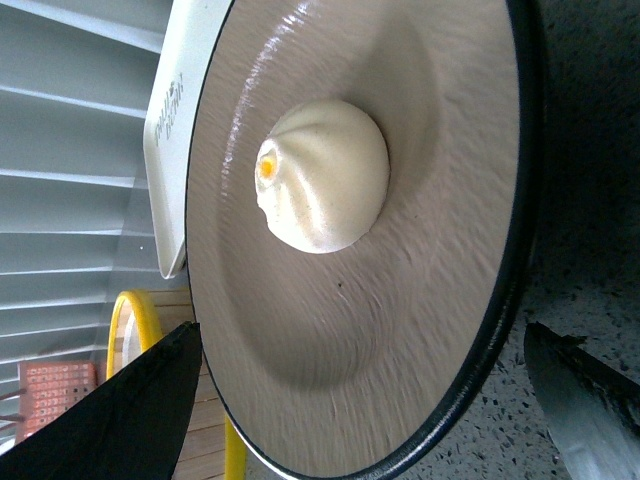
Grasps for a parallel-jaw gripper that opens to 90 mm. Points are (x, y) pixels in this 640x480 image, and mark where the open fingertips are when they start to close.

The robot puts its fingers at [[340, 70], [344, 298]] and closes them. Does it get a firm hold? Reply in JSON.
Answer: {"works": true}

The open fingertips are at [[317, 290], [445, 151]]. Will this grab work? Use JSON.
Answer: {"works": false, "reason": "slips"}

